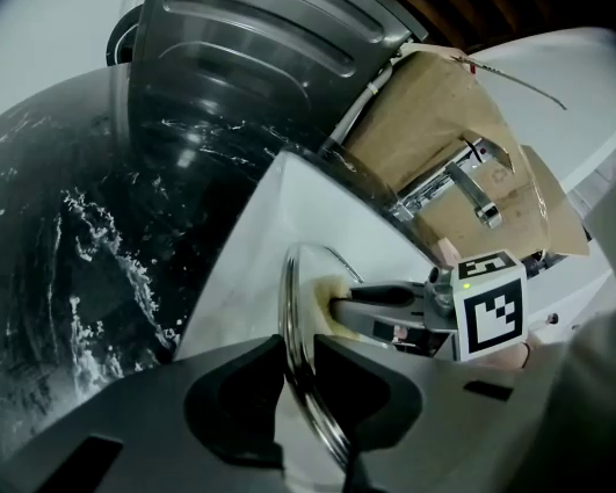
Which sits closer to the camera, the point at (334, 216) or the point at (355, 145), in this frame?
The point at (334, 216)
Which of these is closer to the viewer: the point at (270, 137) or the point at (456, 231)?
The point at (270, 137)
The point at (191, 219) is how far from the camera? No need to be exact.
0.07 metres
I need to know if the point at (319, 200) is closer than 0.1 metres to the camera.
No
